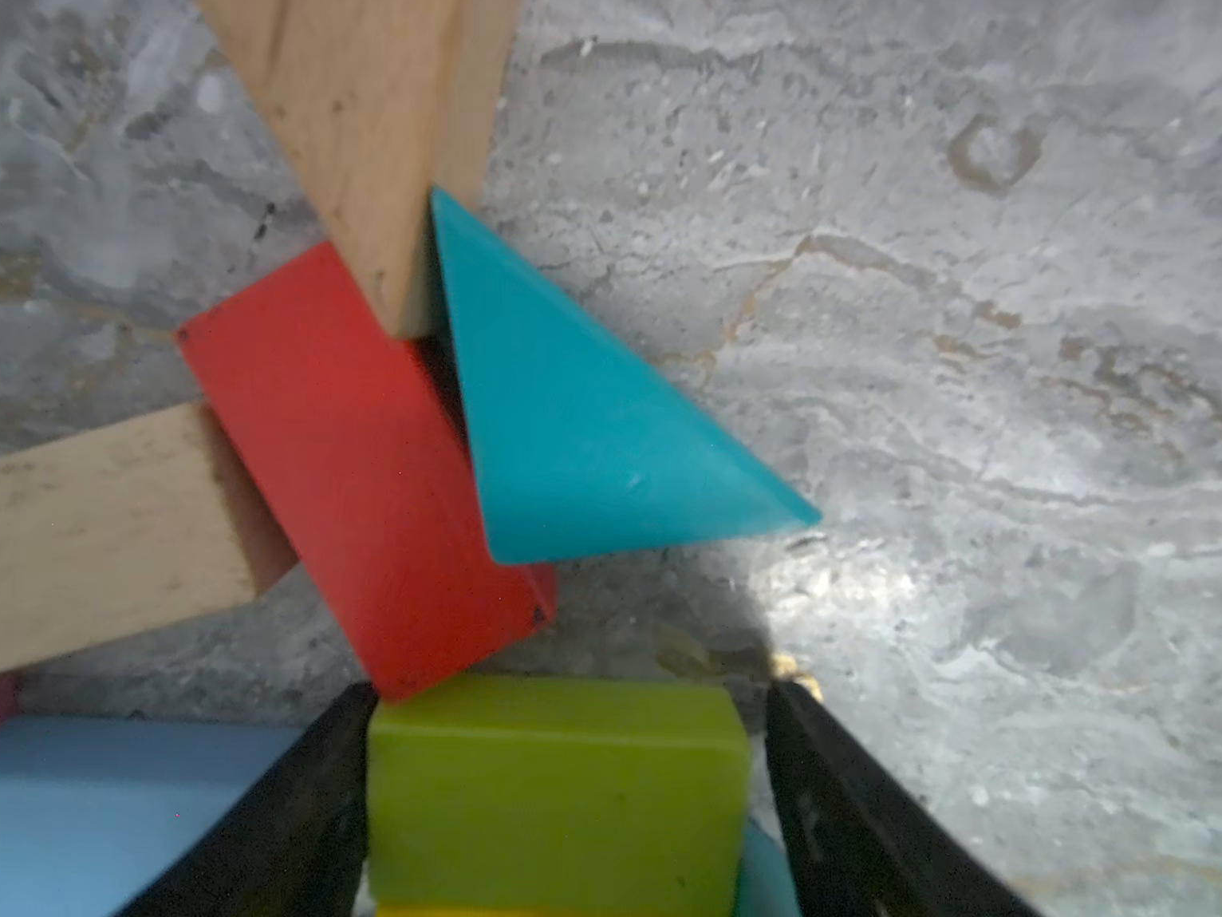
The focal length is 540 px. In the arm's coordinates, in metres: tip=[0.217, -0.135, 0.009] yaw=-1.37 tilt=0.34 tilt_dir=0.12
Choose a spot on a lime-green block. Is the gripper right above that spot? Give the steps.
Lime-green block: pixel (558, 792)
Spot straight below the gripper: (577, 714)
Error right in the picture ≈ -0.003 m
Error up in the picture ≈ -0.001 m
Picture right, in the arm's axes = (cos(yaw), sin(yaw)) = (cos(-1.37), sin(-1.37)) = (0.199, -0.980)
Picture up, in the arm's axes = (-sin(yaw), cos(yaw)) = (0.980, 0.199)
Move = error right × picture right + error up × picture up = -0.003 × (0.199, -0.980) + (-0.001) × (0.980, 0.199) = (-0.002, 0.003) m
New position = tip + move = (0.217, -0.135) + (-0.002, 0.003) = (0.215, -0.132) m
Distance to move = √((-0.002)² + 0.003²) = 0.004 m
Lined up (within 0.02 m)? 0.004 < 0.02, so yes
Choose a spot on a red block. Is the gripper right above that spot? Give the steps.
Red block: pixel (325, 396)
Spot straight below the gripper: (577, 714)
Error right in the picture ≈ -0.036 m
Error up in the picture ≈ 0.055 m
Picture right, in the arm's axes = (cos(yaw), sin(yaw)) = (cos(-1.37), sin(-1.37)) = (0.199, -0.980)
Picture up, in the arm's axes = (-sin(yaw), cos(yaw)) = (0.980, 0.199)
Move = error right × picture right + error up × picture up = -0.036 × (0.199, -0.980) + 0.055 × (0.980, 0.199) = (0.047, 0.046) m
New position = tip + move = (0.217, -0.135) + (0.047, 0.046) = (0.264, -0.089) m
Distance to move = √(0.047² + 0.046²) = 0.066 m
Lined up (within 0.02 m)? 0.066 ≥ 0.02, so no
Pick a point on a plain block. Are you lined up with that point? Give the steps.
Plain block: pixel (101, 535)
Spot straight below the gripper: (577, 714)
Error right in the picture ≈ -0.070 m
Error up in the picture ≈ 0.035 m
Picture right, in the arm's axes = (cos(yaw), sin(yaw)) = (cos(-1.37), sin(-1.37)) = (0.199, -0.980)
Picture up, in the arm's axes = (-sin(yaw), cos(yaw)) = (0.980, 0.199)
Move = error right × picture right + error up × picture up = -0.070 × (0.199, -0.980) + 0.035 × (0.980, 0.199) = (0.020, 0.076) m
New position = tip + move = (0.217, -0.135) + (0.020, 0.076) = (0.237, -0.059) m
Distance to move = √(0.020² + 0.076²) = 0.079 m
Lined up (within 0.02 m)? 0.079 ≥ 0.02, so no
